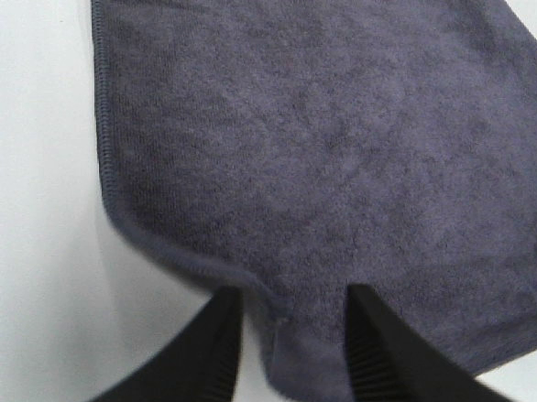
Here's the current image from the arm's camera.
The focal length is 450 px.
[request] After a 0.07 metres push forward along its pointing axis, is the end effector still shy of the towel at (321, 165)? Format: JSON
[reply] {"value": true}
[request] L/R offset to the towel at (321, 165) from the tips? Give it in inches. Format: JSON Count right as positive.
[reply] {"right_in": 0.7}
